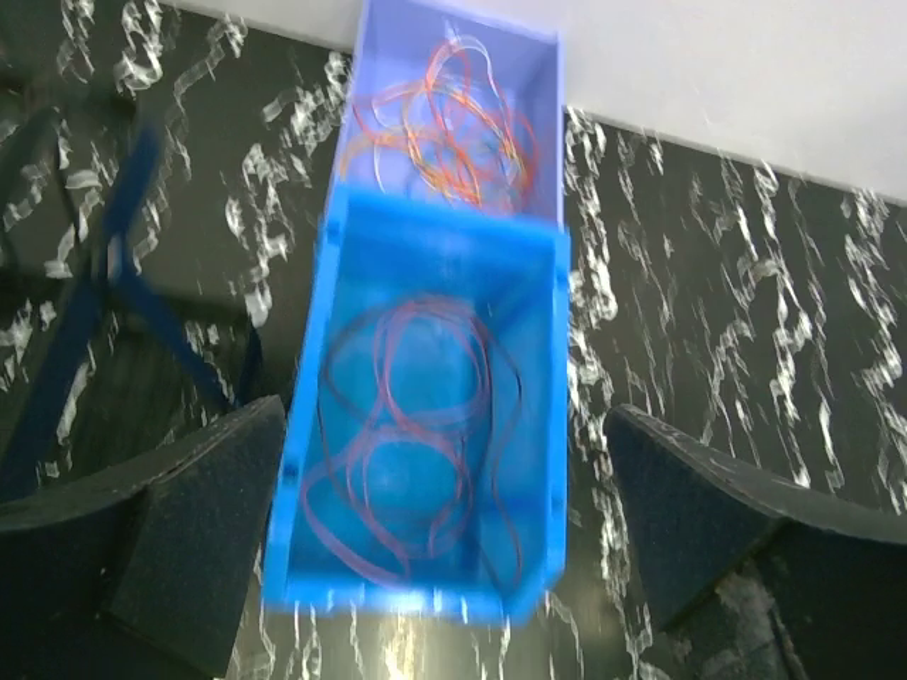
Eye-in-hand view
The lateral move that lines the hand up with the blue bin near (389,248) is 1.7 inches left.
The approach-axis offset between the TCP and the blue bin near (389,248) is 8.2 inches.
